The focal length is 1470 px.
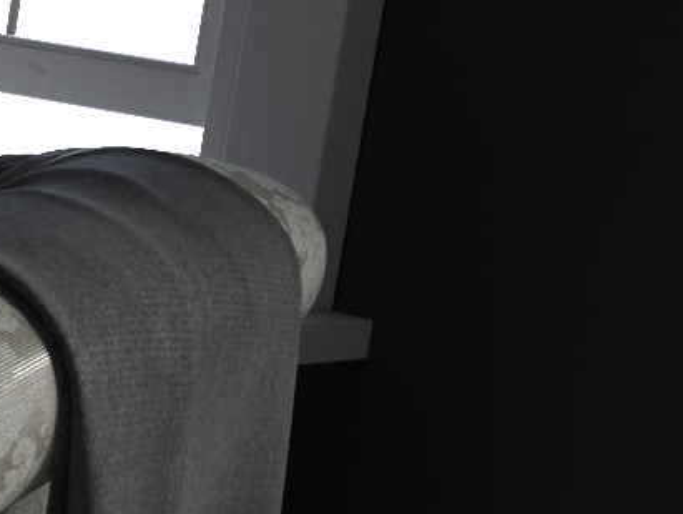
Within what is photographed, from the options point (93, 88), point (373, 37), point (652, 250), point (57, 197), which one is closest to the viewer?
point (57, 197)

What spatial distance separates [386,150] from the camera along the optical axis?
250 cm

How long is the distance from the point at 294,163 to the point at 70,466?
131cm

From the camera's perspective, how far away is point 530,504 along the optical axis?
238cm

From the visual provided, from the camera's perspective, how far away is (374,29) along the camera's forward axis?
8.17ft

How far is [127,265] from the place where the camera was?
49.3 inches

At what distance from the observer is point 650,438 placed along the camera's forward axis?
7.53ft

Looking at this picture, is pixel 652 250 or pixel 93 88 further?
pixel 93 88

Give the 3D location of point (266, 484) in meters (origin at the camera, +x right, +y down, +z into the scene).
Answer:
(-0.07, 0.22, 1.47)

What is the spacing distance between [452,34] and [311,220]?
2.99 ft

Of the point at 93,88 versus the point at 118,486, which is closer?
the point at 118,486

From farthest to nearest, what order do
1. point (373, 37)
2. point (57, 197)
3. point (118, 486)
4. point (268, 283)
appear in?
1. point (373, 37)
2. point (268, 283)
3. point (57, 197)
4. point (118, 486)

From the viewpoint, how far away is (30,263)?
1.20m

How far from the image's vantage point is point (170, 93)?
2.62 meters

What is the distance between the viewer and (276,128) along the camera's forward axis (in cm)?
244

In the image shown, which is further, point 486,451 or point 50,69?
point 50,69

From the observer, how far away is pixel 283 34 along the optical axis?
243 cm

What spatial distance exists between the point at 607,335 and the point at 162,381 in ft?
4.04

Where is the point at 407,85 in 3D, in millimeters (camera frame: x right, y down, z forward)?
(113, -287, 2491)

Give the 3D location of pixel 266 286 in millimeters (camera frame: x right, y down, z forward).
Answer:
(-70, 29, 1424)

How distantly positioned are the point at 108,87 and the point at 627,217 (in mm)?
955

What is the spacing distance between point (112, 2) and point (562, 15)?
32.6 inches

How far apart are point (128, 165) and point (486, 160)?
1052 mm
